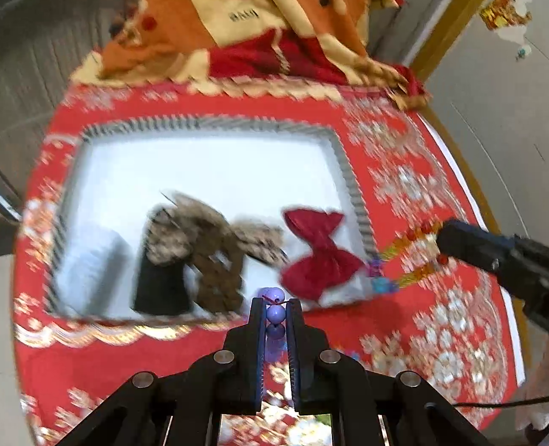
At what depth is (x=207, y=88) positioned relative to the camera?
0.373 metres

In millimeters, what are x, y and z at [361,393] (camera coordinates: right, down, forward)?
(24, 46, 58)

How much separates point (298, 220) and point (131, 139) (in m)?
0.235

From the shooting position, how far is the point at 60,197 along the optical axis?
204mm

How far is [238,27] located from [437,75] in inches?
29.03

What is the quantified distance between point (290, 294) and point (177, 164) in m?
0.198

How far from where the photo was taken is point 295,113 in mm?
396

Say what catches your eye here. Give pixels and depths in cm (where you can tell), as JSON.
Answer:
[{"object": "purple bead bracelet", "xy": [276, 314]}, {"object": "white tray", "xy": [209, 167], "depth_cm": 30.3}, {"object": "red bow", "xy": [322, 256], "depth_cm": 26.2}]

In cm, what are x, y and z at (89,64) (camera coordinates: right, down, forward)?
(-34.7, -31.3, 33.7)

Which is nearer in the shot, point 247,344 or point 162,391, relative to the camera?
point 162,391

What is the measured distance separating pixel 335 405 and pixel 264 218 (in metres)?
0.238

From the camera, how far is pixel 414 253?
32.8 centimetres

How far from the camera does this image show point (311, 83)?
17.60 inches

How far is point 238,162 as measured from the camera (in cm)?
31.6

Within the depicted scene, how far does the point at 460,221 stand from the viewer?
124mm

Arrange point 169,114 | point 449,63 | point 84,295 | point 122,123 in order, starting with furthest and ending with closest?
1. point 449,63
2. point 169,114
3. point 122,123
4. point 84,295

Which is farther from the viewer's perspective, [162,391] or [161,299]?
[161,299]

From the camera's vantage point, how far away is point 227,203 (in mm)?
287
